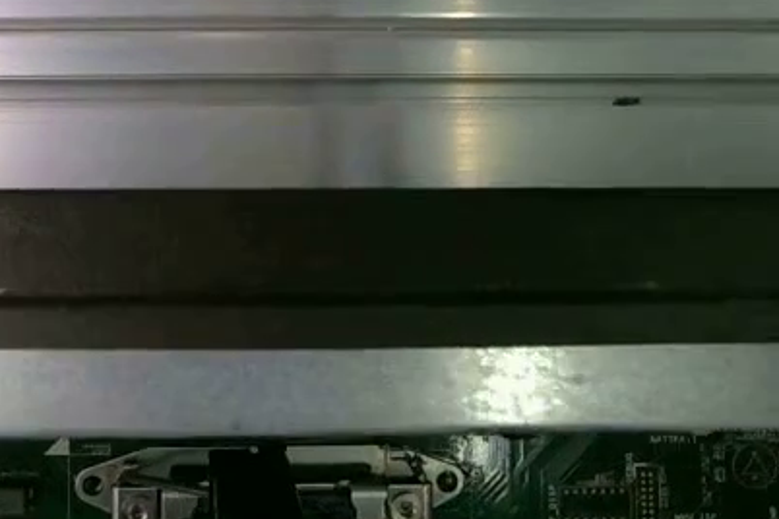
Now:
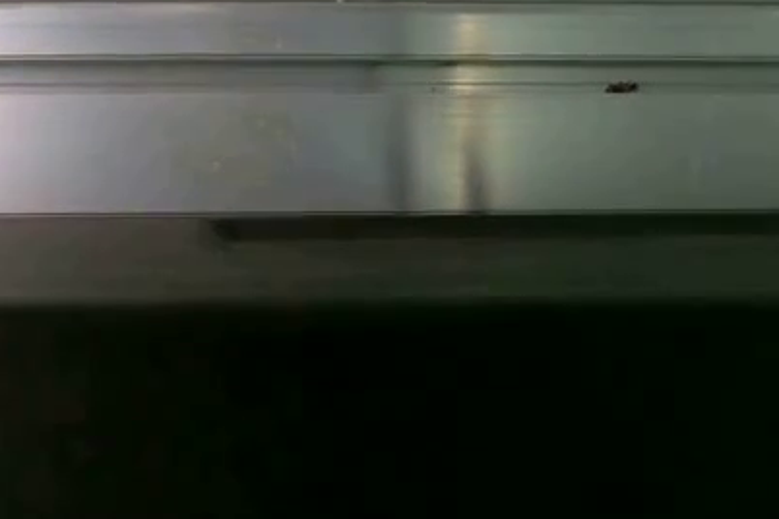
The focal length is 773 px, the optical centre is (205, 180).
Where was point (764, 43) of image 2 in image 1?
[745, 63]
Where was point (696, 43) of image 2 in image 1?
[688, 63]
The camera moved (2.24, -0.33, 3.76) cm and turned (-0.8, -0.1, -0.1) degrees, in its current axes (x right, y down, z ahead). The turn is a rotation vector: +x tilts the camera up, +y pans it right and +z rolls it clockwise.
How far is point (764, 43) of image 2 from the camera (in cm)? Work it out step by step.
Same point in image 1: (745, 63)
Lens distortion: too large to triangulate
Depth by eye ~ 20.6 cm
